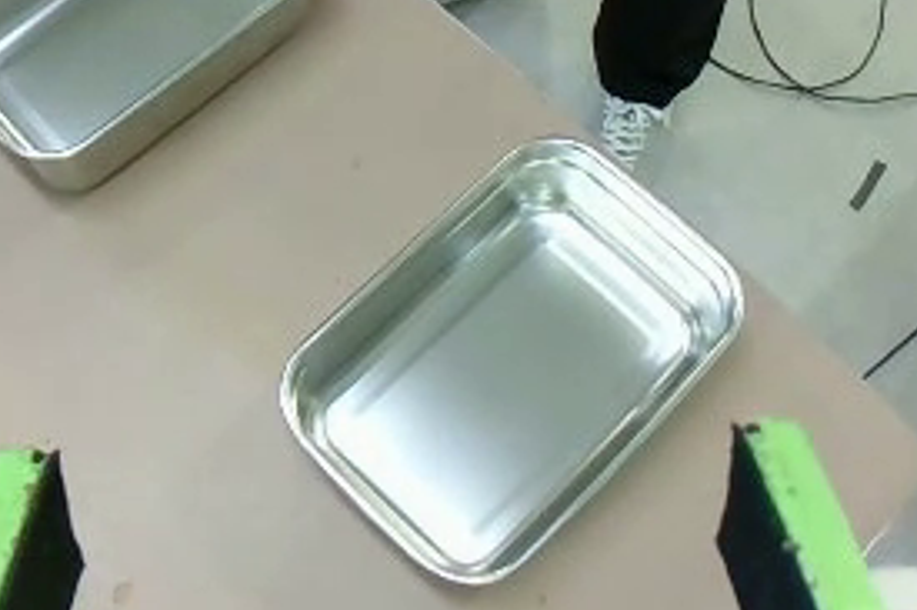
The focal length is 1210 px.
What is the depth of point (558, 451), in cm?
52.6
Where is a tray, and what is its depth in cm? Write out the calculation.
Position in the image: (508, 361)
Endpoints: (409, 250), (621, 462)
Apparent span = √((621 - 409)² + (462 - 250)²) = 300 px
Physical span ≈ 13.2 cm
Distance from the camera = focal length · physical span / apparent span = 1210 · 13.2 / 300 = 53.2 cm
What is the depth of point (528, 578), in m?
0.500
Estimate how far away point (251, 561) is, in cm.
50.6
